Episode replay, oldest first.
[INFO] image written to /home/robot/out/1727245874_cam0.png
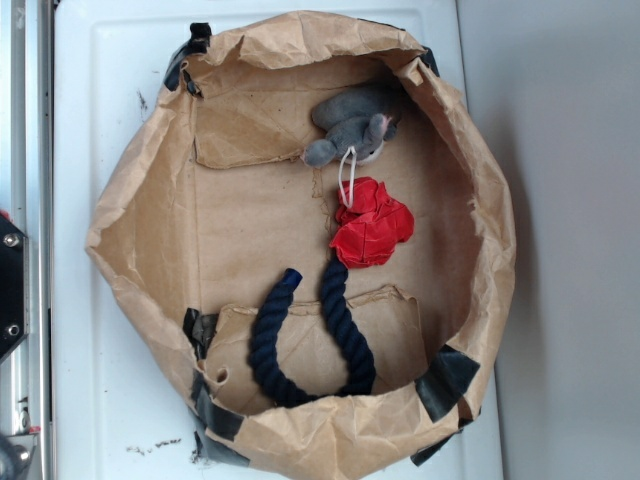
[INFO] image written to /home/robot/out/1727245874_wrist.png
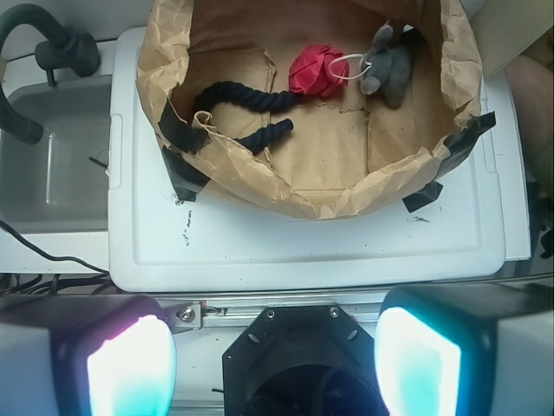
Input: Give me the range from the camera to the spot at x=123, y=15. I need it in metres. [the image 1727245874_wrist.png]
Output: 0.297 m
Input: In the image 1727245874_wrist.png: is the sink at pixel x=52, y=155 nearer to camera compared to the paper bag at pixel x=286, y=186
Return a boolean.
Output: false
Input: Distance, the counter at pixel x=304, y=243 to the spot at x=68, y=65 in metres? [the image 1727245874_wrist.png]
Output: 0.329 m
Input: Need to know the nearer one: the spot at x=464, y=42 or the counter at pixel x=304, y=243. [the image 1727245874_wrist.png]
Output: the spot at x=464, y=42
